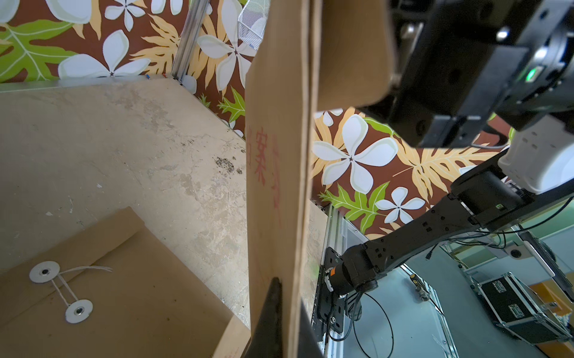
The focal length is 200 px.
Does pixel [170, 44] lie farther from the camera than pixel [53, 75]?
(A) Yes
(B) No
A
how far away is pixel [413, 43] from the camera in this shot
(A) 4.7 centimetres
(B) 9.8 centimetres
B
Range to pixel [85, 77]?
(A) 49.2 centimetres
(B) 29.9 centimetres
A
Given pixel [84, 326] and pixel [453, 126], return the one farther from the camera.
(A) pixel [453, 126]
(B) pixel [84, 326]
B
how far pixel [170, 44] from pixel [85, 77]
(A) 25.8 centimetres
(B) 129.0 centimetres
(C) 75.4 centimetres
(D) 44.1 centimetres
A
Please compute the straight-line distance between pixel [453, 126] and pixel [53, 75].
(A) 70.1 centimetres
(B) 151.6 centimetres
A
How far back from the lens is pixel [92, 346]?
(A) 15.1 centimetres
(B) 24.1 centimetres
B
Let me check the distance from pixel [413, 43] to pixel [84, 326].
(A) 15.2 centimetres
(B) 25.1 centimetres
(C) 41.4 centimetres
(D) 68.2 centimetres
C
